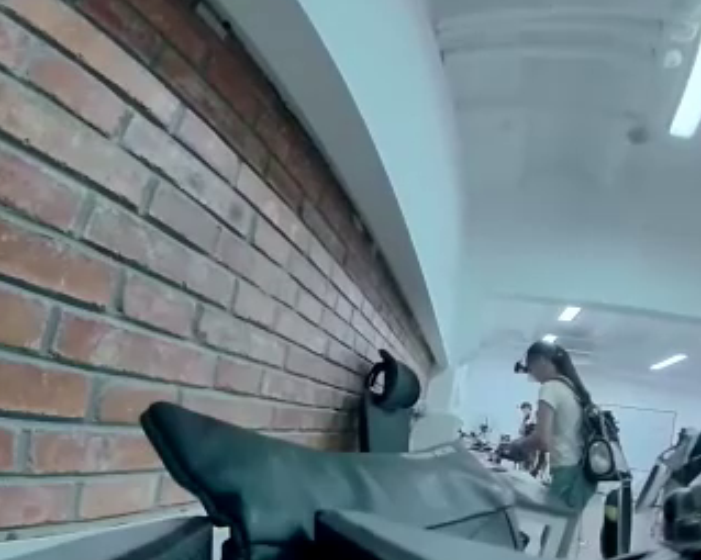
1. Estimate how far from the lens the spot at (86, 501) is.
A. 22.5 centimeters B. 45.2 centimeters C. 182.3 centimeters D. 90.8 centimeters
A
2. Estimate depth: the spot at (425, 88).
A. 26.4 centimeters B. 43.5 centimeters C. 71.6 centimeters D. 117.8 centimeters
D
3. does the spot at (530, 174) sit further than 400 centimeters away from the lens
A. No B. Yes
A
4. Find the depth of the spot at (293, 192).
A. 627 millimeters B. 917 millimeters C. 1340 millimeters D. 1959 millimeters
A
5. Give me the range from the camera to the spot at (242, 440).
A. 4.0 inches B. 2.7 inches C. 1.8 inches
A
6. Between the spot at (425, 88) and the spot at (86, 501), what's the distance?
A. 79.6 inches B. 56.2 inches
B
